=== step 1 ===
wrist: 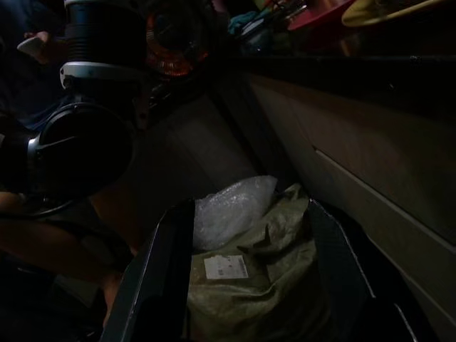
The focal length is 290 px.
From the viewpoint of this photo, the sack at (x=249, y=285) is 75.1 cm away.
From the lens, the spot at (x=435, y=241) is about 33.3 cm away.
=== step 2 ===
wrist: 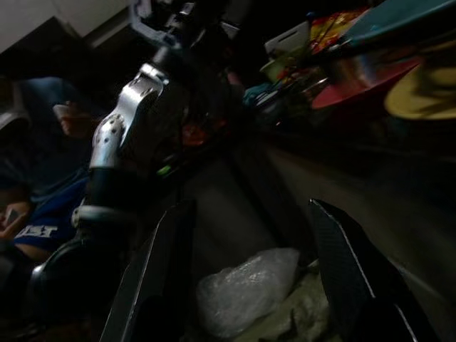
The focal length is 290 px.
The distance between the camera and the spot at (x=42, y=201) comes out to 99.0 cm.
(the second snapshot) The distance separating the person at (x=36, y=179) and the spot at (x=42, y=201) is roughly 7.8 cm.
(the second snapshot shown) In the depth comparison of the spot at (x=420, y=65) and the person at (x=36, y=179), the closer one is the spot at (x=420, y=65).
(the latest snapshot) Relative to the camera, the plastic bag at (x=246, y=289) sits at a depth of 84.5 cm.
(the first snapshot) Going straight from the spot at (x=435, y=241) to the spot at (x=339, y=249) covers 33.3 cm.
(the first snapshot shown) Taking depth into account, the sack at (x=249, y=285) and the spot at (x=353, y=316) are 73.6 cm apart.
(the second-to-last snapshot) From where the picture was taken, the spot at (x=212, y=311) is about 76.7 cm away.
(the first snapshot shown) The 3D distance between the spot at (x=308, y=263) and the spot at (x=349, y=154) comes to 43.4 cm.
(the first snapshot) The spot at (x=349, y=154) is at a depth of 43.2 cm.
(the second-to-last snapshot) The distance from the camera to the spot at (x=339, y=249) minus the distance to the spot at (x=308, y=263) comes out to -67.8 cm.
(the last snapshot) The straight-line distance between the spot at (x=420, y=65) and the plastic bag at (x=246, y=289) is 78.6 cm.
